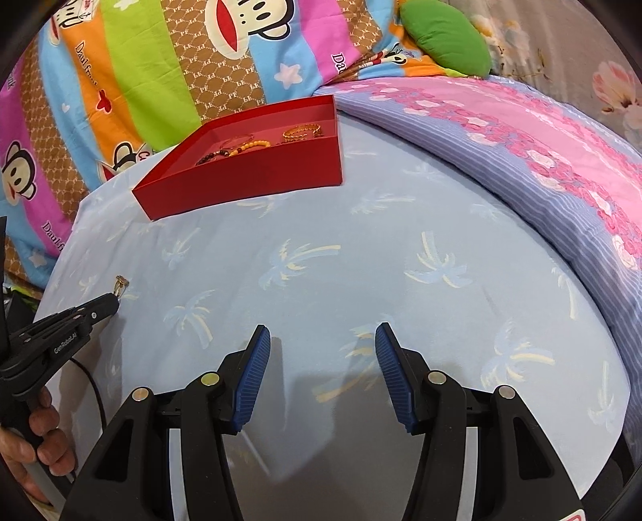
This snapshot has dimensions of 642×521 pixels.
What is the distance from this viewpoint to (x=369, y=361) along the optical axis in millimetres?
118

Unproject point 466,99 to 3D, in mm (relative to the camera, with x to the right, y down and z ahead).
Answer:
(258, -303, 310)

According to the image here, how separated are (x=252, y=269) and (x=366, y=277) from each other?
0.258 ft

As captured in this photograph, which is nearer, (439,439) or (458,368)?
(439,439)

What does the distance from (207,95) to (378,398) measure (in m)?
0.546

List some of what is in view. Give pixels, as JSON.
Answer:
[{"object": "ring", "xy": [120, 283]}, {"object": "green cushion", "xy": [445, 36]}]

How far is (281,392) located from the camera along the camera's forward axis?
0.114 m

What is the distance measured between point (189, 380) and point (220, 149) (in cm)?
37.3

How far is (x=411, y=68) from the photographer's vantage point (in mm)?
469

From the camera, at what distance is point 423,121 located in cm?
23.9

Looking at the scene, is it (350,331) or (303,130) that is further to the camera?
(303,130)

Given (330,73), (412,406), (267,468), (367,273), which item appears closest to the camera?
(412,406)

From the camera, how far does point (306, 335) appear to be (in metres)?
0.133

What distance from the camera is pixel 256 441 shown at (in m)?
0.098

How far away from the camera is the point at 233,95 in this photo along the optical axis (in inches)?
14.86

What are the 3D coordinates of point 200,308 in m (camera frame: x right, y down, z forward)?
(-0.085, 0.027, 0.156)

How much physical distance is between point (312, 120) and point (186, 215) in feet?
0.892

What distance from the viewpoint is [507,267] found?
13.6cm
